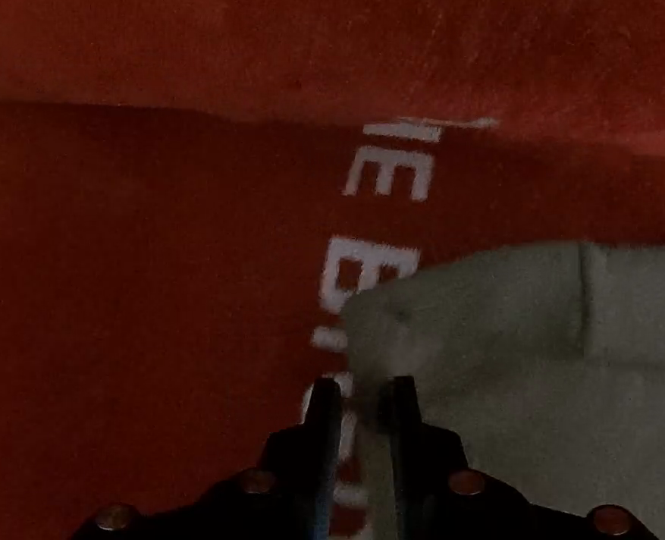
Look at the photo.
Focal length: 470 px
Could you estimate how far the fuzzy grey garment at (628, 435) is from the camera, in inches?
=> 5.5in or so.
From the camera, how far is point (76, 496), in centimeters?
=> 13.4cm, roughly.
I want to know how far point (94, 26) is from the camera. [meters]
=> Maybe 0.125m.
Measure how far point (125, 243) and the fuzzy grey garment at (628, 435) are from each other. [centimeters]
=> Around 19.8cm.
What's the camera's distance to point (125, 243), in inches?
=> About 6.3in.
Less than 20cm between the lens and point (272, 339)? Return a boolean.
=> True
